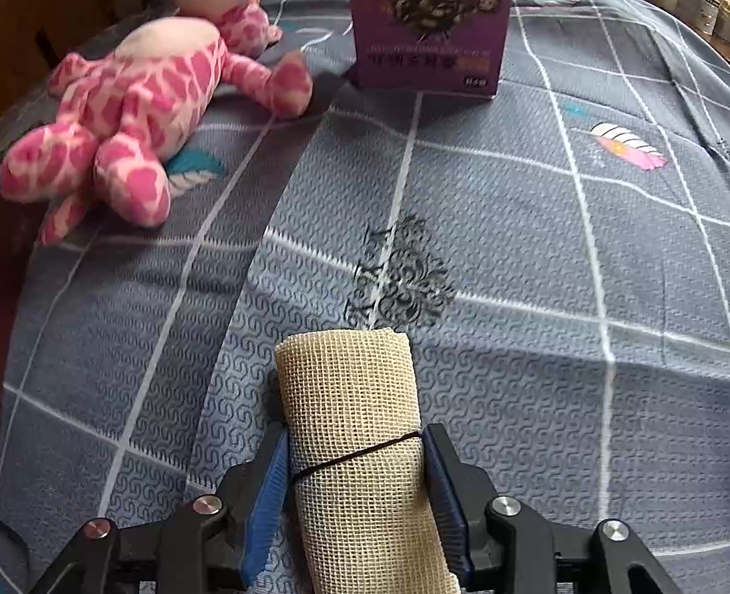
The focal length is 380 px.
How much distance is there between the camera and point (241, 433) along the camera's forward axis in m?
0.126

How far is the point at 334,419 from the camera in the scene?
10.2 cm

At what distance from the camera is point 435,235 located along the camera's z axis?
0.582 feet

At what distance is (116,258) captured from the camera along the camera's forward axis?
7.19 inches

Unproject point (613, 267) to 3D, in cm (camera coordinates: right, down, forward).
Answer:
(12.6, -1.8, 16.3)

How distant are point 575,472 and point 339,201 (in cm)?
15.9

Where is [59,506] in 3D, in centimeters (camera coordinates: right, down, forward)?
(-14.1, 9.2, 11.2)

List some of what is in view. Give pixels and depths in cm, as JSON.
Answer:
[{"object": "grey checked bedspread", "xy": [550, 245], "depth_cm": 17.3}, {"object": "pink spotted plush toy", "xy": [135, 103], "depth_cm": 16.6}, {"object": "purple carton", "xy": [429, 16], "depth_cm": 19.1}, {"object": "beige rolled cloth", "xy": [364, 475], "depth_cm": 9.5}]

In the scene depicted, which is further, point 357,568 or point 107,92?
point 107,92

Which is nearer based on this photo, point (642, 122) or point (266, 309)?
point (266, 309)

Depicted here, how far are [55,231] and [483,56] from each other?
12.20 inches

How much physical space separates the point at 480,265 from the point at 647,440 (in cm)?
11.0

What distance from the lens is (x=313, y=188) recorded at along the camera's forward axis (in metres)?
0.181

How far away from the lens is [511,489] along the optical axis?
0.117 meters

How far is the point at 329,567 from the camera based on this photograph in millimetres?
88

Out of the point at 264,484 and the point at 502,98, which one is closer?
the point at 264,484

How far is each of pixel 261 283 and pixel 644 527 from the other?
0.190 m

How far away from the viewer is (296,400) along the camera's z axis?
10.8 cm
